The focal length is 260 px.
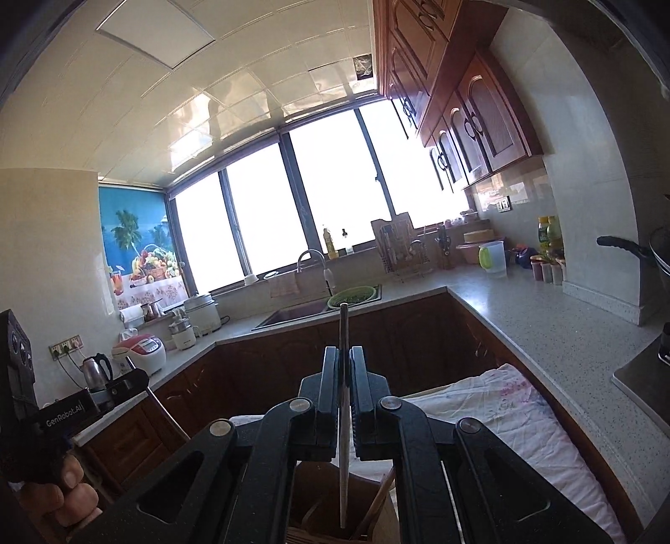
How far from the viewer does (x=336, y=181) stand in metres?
1.937

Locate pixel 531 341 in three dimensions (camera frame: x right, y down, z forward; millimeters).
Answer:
(456, 129, 483)

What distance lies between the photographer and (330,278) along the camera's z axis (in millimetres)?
1727

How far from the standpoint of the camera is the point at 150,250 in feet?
5.909

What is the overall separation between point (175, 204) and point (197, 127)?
40.80 inches

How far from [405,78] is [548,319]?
1.355m

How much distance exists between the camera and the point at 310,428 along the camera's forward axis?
74mm

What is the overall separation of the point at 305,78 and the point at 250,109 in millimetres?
474

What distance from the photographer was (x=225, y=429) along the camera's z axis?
2.49 inches

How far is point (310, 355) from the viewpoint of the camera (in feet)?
4.637

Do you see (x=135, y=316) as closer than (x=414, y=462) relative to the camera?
No

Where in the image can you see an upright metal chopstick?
[344, 419]

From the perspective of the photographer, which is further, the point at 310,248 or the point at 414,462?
the point at 310,248

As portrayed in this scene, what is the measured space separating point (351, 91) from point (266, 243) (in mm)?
1466

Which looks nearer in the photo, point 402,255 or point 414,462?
point 414,462

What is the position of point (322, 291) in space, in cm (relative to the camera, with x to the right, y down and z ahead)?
(-13.2, 2.9, 187.7)

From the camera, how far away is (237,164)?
203.0 cm

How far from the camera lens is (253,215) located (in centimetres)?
209.8
